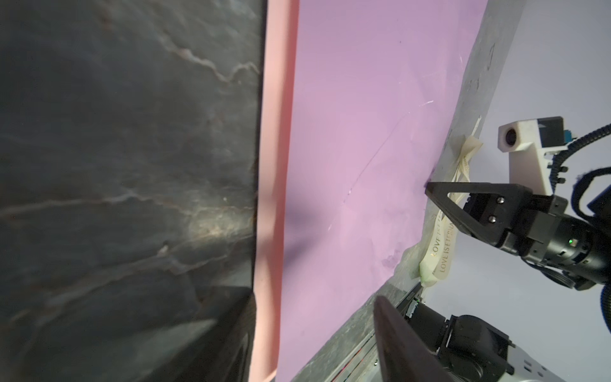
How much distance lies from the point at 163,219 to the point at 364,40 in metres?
0.102

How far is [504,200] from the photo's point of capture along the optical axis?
226 millimetres

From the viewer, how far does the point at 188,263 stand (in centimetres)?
7.0

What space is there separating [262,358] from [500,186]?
26.7 cm

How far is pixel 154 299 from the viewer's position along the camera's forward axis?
2.58 inches

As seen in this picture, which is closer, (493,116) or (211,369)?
(211,369)

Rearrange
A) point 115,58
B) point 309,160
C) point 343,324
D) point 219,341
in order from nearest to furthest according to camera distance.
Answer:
point 115,58
point 219,341
point 309,160
point 343,324

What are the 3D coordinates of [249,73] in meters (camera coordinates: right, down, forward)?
(-0.019, -0.033, 0.067)

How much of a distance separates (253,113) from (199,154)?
22mm

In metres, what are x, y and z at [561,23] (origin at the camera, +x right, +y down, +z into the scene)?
(0.591, -0.361, 0.502)

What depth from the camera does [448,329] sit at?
1.231 feet

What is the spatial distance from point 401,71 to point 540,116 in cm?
64.5

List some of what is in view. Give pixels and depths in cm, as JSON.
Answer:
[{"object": "lilac paper", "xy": [363, 132], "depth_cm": 11.5}]

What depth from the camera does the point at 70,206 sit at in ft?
0.154

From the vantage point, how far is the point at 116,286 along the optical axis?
5.7 centimetres

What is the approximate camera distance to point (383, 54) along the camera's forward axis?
10.7 centimetres

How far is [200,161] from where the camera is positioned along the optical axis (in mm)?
64

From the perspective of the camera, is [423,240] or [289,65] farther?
[423,240]
